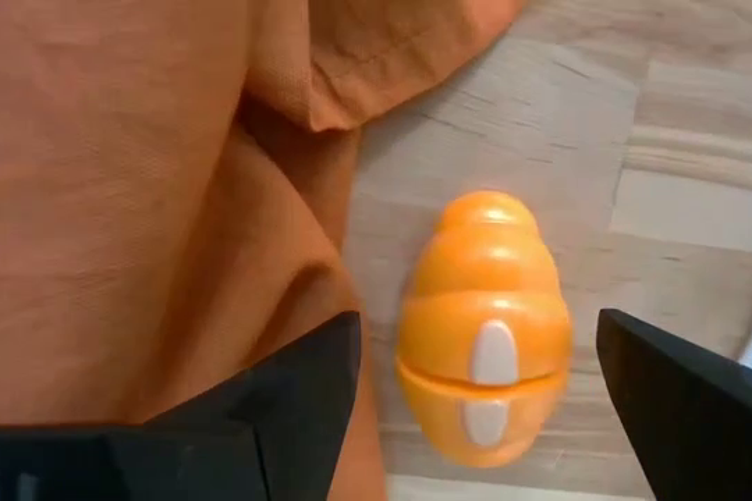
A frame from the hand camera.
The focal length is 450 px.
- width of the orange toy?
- 3.8 cm
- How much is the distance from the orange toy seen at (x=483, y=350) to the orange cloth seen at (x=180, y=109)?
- 6.9 cm
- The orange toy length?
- 6.5 cm
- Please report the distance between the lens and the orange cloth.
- 6.4 cm
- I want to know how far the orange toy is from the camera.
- 9.5 cm
